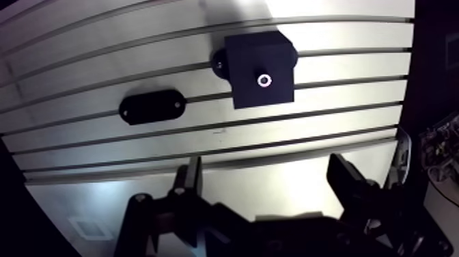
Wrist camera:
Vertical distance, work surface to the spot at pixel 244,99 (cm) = 7.0
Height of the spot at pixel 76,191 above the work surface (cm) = 1.6
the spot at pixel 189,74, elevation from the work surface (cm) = 0.0
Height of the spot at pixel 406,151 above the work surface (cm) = 1.8
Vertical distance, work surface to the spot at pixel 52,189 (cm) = 1.6
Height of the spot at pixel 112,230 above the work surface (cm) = 1.7
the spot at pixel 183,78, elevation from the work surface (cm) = 0.0
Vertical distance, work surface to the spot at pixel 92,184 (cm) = 1.6
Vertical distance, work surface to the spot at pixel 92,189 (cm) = 1.5
